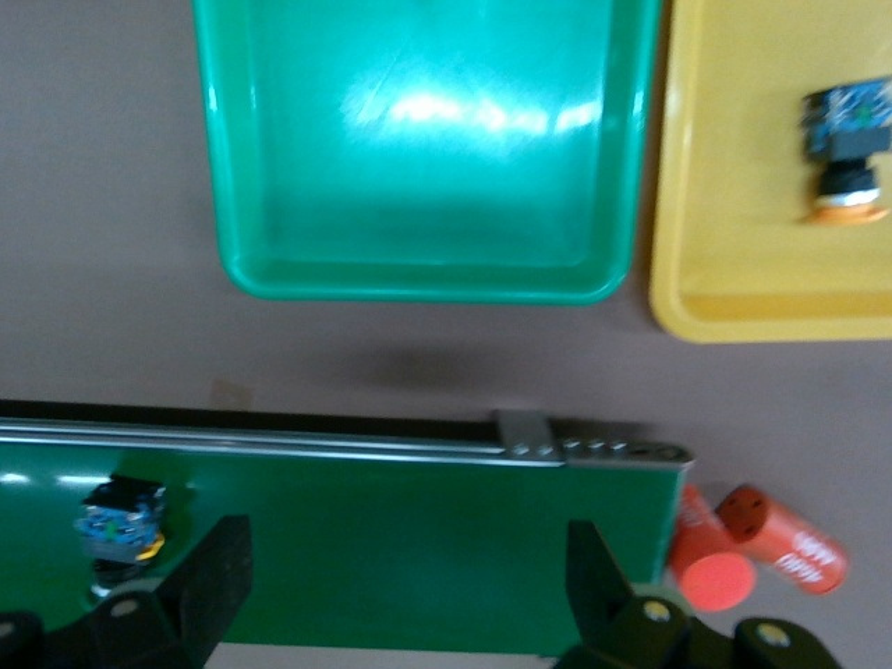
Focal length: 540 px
If the yellow tray near 744,272 were slid sideways to the nearer side edge of the photo, which edge would it reach, left or right?
a. right b. left
Answer: a
If this image were rotated 180 degrees, which side of the orange cylinder near 770,533 would the gripper be on, right or left?
a. right b. left
Answer: a
